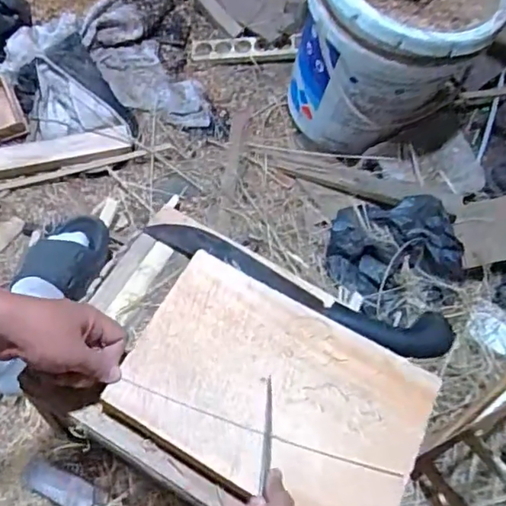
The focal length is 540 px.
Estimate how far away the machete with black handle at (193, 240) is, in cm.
61.2
